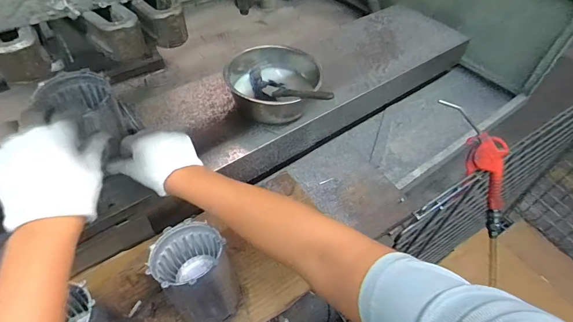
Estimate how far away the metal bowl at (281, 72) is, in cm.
69.5
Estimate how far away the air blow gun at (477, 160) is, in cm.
59.3
